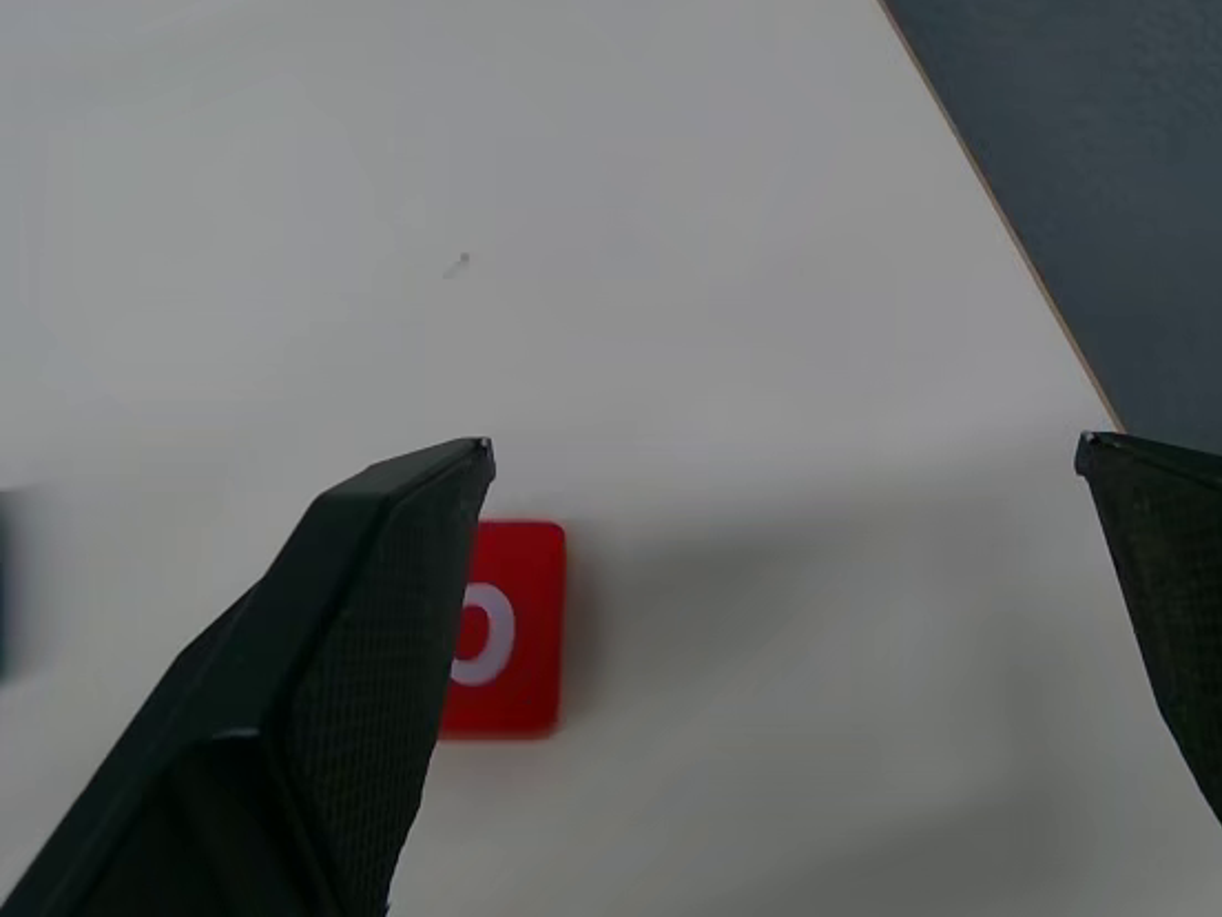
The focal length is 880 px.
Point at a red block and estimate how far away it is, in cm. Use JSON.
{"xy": [503, 694], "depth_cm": 11.7}
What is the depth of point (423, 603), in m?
0.081
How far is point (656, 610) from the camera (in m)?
0.138
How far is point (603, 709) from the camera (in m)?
0.128
